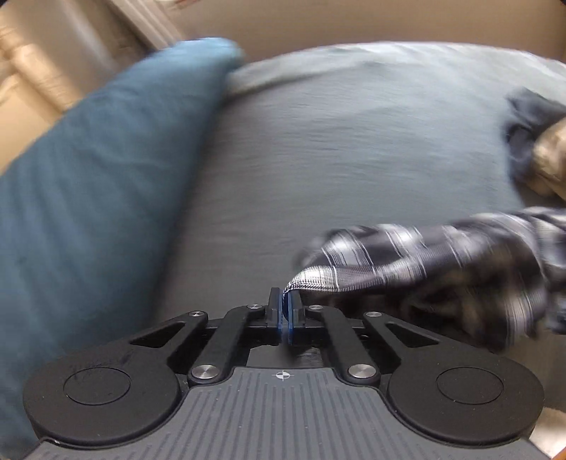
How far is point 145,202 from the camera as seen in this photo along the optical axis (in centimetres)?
33.0

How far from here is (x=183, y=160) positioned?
0.371 m

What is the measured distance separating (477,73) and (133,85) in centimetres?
67.5

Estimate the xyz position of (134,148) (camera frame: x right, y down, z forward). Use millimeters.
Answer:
(-221, -128, 326)

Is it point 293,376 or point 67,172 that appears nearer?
point 293,376

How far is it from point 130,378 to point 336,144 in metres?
0.400

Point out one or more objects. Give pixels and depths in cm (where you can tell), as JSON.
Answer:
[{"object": "grey-blue bed sheet", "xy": [336, 142], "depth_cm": 39.0}, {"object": "teal pillow", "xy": [96, 184], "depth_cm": 29.8}, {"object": "dark plaid garment", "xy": [435, 269]}]

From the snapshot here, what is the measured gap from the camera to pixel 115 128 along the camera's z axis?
12.58 inches

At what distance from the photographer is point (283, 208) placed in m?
0.363

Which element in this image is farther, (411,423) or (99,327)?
(99,327)

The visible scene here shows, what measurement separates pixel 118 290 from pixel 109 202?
12.2cm

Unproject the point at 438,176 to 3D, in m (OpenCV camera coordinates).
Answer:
(0.221, -0.084, 0.320)

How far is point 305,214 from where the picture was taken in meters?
0.350

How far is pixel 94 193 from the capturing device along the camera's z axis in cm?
29.5

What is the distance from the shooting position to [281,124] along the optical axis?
434mm

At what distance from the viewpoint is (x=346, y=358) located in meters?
0.066

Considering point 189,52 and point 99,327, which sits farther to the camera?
point 189,52

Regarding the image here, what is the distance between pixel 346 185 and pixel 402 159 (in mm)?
97
